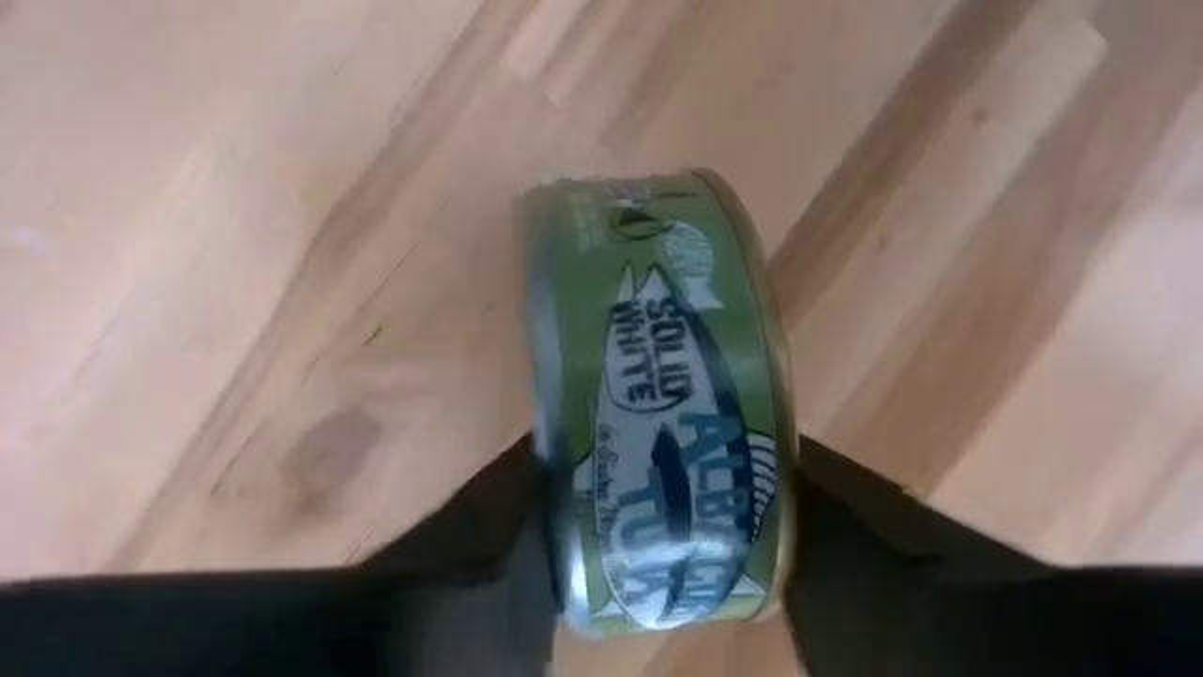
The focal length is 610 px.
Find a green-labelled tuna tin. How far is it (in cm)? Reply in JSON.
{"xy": [666, 440], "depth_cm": 7.9}
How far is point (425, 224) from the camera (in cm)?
15.5
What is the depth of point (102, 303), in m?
0.146
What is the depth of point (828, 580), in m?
0.076
